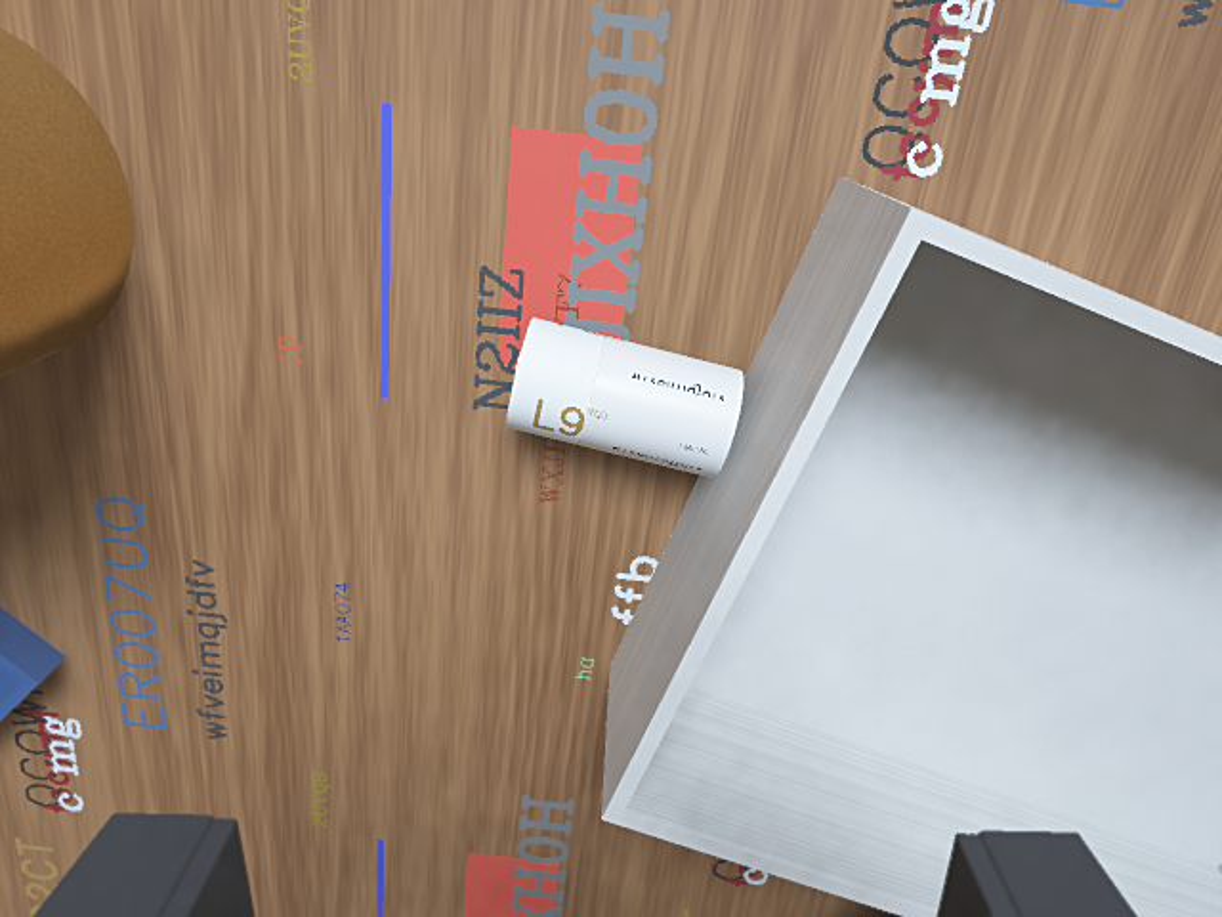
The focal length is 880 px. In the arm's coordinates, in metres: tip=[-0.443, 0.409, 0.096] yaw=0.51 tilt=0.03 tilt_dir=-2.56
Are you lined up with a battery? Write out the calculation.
Battery: pixel (625, 398)
Spot straight below the gripper: (622, 445)
Gap right in the image: about 0.001 m
Gap up in the image: about 0.012 m
Image right, in the arm's axes = (cos(yaw), sin(yaw)) = (cos(0.51), sin(0.51)) = (0.873, 0.488)
Image up, in the arm's axes = (-sin(yaw), cos(yaw)) = (-0.488, 0.873)
Move = gap right * image right + gap up * image up = 0.001 * (0.873, 0.488) + 0.012 * (-0.488, 0.873) = (-0.005, 0.011) m
Goal = tip + move = (-0.443, 0.409) + (-0.005, 0.011) = (-0.448, 0.420) m
Distance to move = sqrt((-0.005)^2 + 0.011^2) = 0.012 m
Lined up (within 0.02 m)? 0.012 < 0.02, so yes
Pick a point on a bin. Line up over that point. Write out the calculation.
Bin: pixel (942, 583)
Spot straight below the gripper: (622, 445)
Gap right in the image: about 0.085 m
Gap up in the image: about -0.044 m
Image right, in the arm's axes = (cos(yaw), sin(yaw)) = (cos(0.51), sin(0.51)) = (0.873, 0.488)
Image up, in the arm's axes = (-sin(yaw), cos(yaw)) = (-0.488, 0.873)
Move = gap right * image right + gap up * image up = 0.085 * (0.873, 0.488) + (-0.044) * (-0.488, 0.873) = (0.096, 0.003) m
Goal = tip + move = (-0.443, 0.409) + (0.096, 0.003) = (-0.347, 0.412) m
Distance to move = sqrt(0.096^2 + 0.003^2) = 0.096 m
Lined up already (within 0.02 m)? 0.096 >= 0.02, so no
